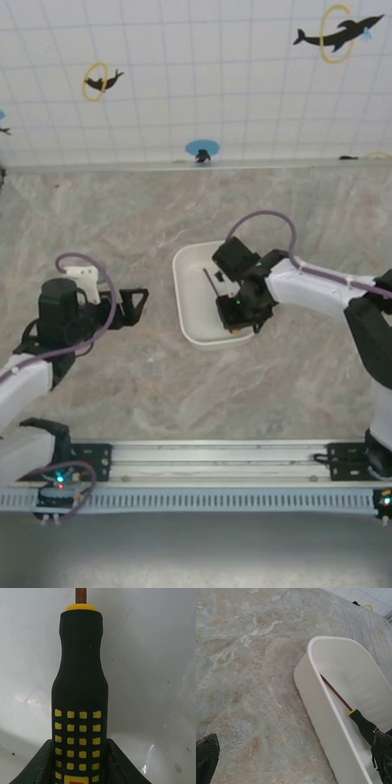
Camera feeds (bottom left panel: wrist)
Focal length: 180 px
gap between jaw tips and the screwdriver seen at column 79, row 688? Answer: About 42 millimeters straight-line.
